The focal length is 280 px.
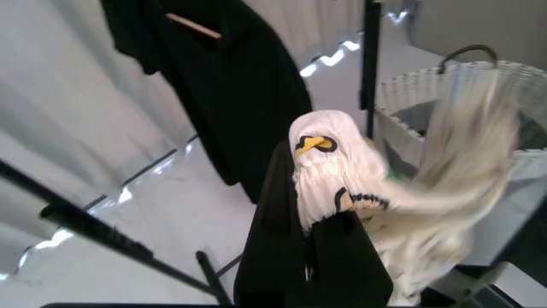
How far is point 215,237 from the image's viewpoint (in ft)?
3.824

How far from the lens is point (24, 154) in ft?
3.308

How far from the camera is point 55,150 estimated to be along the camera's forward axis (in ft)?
3.514

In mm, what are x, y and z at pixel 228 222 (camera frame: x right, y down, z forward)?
(-178, 285, 1194)

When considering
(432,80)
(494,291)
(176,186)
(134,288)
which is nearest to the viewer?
(494,291)

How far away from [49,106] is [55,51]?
0.674 ft

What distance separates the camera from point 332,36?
161.4 centimetres

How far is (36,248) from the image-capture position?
1278 mm

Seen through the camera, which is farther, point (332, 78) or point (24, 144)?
point (332, 78)

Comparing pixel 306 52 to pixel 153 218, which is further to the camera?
pixel 306 52

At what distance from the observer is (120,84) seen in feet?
3.501

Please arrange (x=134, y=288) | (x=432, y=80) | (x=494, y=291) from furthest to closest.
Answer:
1. (x=134, y=288)
2. (x=432, y=80)
3. (x=494, y=291)

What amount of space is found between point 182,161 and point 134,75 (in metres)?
0.511

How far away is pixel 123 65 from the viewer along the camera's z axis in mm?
1029

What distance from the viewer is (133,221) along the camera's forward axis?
130.2cm

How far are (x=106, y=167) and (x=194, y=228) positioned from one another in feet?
1.655

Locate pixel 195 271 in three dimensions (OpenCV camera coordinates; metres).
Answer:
(-0.296, 0.455, 1.097)

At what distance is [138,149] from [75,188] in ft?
1.009

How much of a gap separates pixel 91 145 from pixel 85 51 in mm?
407

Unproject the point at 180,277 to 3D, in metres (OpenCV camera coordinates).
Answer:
(-0.248, 0.336, 0.769)

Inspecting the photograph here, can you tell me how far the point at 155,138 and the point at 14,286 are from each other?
2.893ft

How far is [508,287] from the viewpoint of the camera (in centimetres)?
43.8
